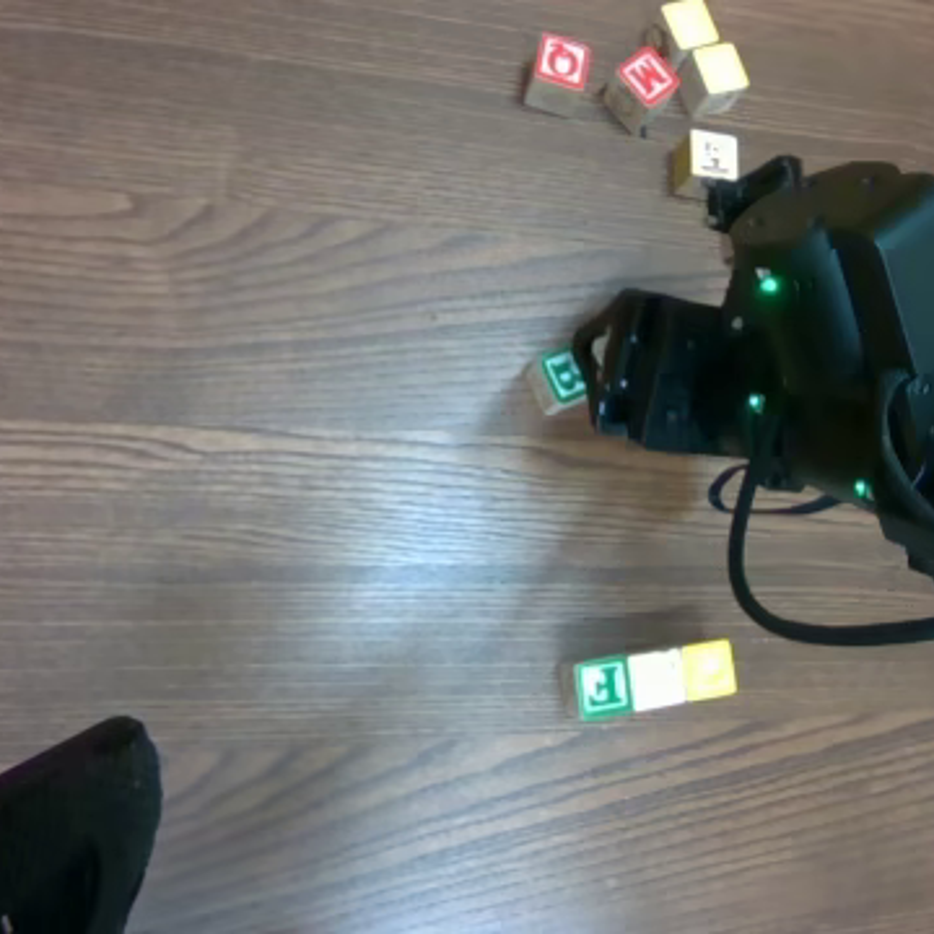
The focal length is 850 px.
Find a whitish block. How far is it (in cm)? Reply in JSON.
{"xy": [714, 73], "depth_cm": 51.6}
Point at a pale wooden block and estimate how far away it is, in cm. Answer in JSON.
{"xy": [644, 81], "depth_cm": 50.1}
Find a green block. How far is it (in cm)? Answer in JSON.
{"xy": [598, 675], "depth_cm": 44.3}
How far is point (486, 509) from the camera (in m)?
0.468
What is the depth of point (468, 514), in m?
0.465
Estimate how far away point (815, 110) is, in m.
0.574
